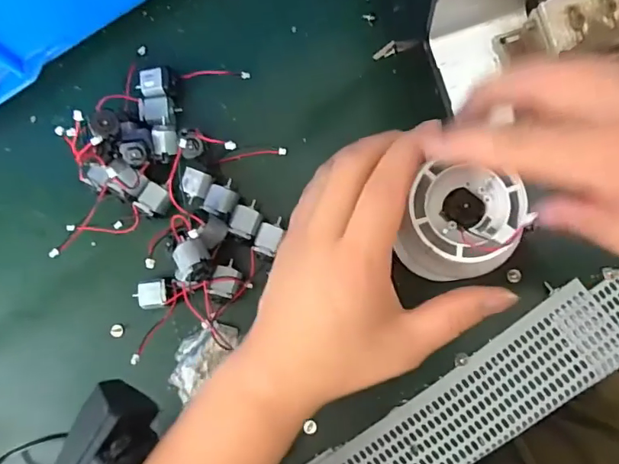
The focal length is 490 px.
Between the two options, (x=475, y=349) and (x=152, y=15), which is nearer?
(x=475, y=349)

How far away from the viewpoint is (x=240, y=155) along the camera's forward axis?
330 millimetres

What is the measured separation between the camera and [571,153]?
0.15m

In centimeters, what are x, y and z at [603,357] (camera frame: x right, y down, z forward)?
(17.5, 7.4, 28.2)

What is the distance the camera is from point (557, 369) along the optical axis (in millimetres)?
286

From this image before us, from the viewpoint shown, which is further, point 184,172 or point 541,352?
point 184,172

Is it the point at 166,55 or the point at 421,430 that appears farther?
the point at 166,55

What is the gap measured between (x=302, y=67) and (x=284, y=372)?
21.2 cm

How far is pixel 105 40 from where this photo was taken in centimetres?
35.1

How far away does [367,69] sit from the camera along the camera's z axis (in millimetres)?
327

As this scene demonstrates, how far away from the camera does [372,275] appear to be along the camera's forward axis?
0.20 metres

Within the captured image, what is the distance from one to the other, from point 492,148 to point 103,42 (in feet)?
0.97

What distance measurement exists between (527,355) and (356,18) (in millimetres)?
244

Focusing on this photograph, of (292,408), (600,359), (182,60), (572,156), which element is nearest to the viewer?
(572,156)

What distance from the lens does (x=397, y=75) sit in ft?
1.06

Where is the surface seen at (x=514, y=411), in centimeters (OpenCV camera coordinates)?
(12.3, 10.8, 28.7)

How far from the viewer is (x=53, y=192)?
13.92 inches

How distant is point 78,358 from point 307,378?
20.7cm

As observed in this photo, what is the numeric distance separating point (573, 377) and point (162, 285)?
257 millimetres

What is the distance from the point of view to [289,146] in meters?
0.33

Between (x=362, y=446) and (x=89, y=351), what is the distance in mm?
194

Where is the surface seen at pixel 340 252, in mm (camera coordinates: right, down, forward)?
(13, 8, 201)

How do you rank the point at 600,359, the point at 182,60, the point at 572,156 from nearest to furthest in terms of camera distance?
the point at 572,156 < the point at 600,359 < the point at 182,60
